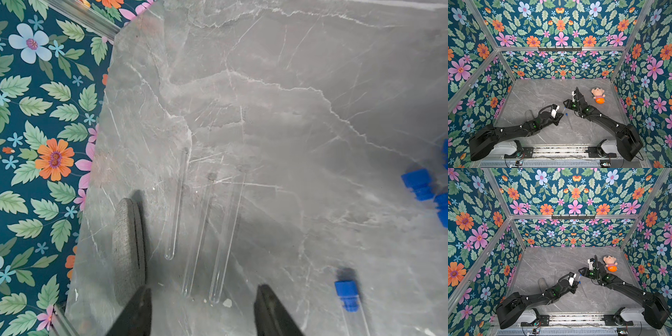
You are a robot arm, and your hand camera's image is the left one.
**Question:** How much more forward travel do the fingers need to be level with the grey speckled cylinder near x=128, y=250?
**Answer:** 22.2 centimeters

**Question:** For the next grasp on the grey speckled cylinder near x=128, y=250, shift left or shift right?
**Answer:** left

